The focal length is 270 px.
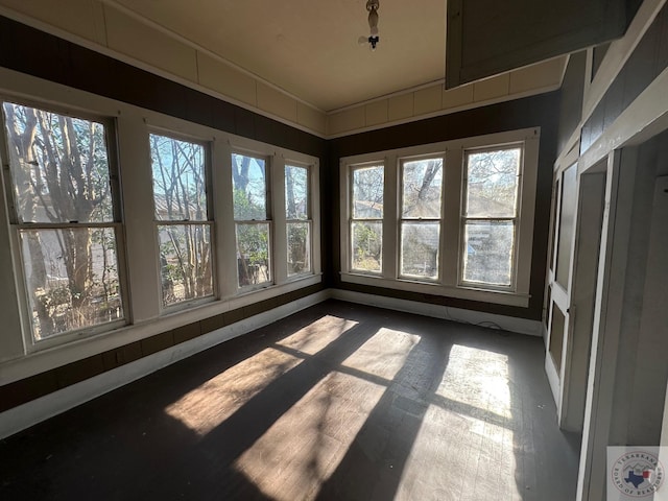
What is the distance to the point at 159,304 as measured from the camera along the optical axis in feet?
8.73

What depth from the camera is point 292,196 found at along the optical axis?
430 cm

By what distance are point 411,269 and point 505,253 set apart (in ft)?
4.14

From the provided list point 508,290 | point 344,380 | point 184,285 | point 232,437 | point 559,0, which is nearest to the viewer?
point 559,0

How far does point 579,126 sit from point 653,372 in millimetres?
1527

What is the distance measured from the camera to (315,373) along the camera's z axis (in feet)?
8.55

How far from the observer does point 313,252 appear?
4.69 metres

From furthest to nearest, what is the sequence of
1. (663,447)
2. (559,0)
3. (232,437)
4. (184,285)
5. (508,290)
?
(508,290) → (184,285) → (232,437) → (559,0) → (663,447)

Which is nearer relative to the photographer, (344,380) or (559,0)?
(559,0)

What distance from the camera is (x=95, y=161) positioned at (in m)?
2.26

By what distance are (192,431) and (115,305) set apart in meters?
1.34

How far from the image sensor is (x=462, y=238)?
3703 millimetres

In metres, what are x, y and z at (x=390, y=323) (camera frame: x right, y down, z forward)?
(0.80, 1.01, 3.83)

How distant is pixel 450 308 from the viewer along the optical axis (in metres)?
3.90

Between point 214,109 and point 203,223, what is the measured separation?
1282 mm

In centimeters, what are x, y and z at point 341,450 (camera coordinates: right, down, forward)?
(5, 126, 173)

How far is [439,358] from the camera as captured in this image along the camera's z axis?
9.33 ft

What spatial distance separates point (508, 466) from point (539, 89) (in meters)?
3.63

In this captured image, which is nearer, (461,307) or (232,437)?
(232,437)

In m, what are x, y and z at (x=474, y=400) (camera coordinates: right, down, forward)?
(1.13, 1.20, 2.20)

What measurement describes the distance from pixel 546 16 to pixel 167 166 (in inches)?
119

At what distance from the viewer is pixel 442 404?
84.8 inches

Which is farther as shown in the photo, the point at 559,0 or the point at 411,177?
the point at 411,177
